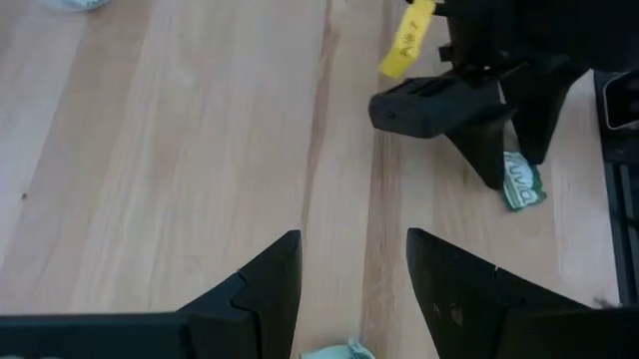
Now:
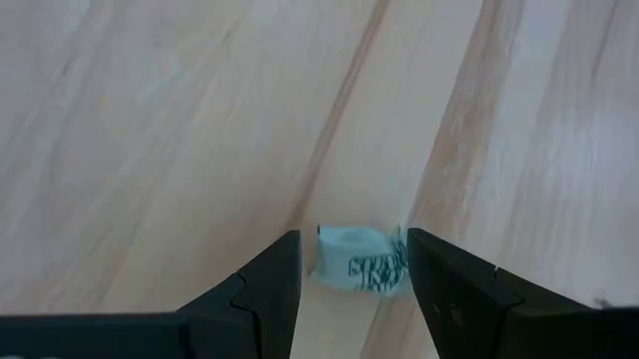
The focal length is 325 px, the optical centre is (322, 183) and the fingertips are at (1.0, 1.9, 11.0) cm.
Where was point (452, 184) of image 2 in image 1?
[383, 293]
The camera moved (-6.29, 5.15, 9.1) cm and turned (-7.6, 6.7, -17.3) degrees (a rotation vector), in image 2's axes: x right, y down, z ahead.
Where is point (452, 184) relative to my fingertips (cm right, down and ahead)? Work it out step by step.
In image 1: (383, 293)
Lens distortion: small
Without the rotation = (383, 293) rotated by (7.6, -6.7, 17.3) degrees = (316, 253)
Parallax in x = 316 − 452 = -136 px
Pixels from centre = 316 − 322 = -6 px
Depth = (focal length × move right − pixels from centre × move ahead) ÷ parallax = (325 × (-6.29) − (-6) × 9.1) ÷ (-136) = (-2044.25 − (-54.6)) ÷ (-136) = -1989.65 ÷ (-136) = 14.6 cm
Right of the camera = (x − centre x) × depth ÷ focal length = (452 − 322) × 14.6 ÷ 325 = 5.8 cm
Down from the camera = (y − centre y) × depth ÷ focal length = (184 − 183) × 14.6 ÷ 325 = 0.0 cm
Offset = (right, down, depth) − fingertips = (5.8, 0.0, 14.6) − (1.0, 1.9, 11.0) = (4.8, -1.9, 3.6) cm
Would closing now pinch that exact spot? no
